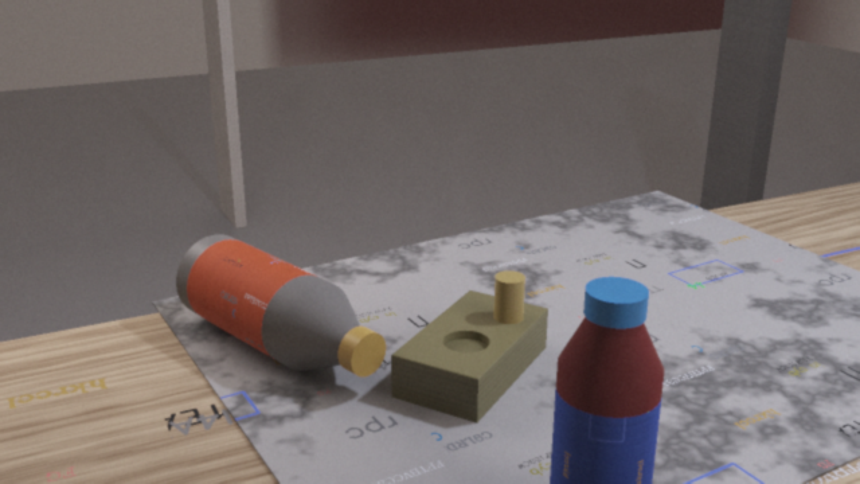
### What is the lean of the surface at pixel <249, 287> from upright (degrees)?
47

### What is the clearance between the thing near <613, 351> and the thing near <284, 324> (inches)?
6

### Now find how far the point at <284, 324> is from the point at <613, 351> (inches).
10

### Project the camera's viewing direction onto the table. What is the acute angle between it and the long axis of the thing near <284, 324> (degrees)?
46

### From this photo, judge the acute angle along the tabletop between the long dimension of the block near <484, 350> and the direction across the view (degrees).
61

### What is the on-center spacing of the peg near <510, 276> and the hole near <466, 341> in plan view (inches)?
2

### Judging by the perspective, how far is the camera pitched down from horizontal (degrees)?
22

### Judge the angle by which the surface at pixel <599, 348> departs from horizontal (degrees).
64

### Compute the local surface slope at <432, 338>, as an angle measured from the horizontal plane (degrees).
0

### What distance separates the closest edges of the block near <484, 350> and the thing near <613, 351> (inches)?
3

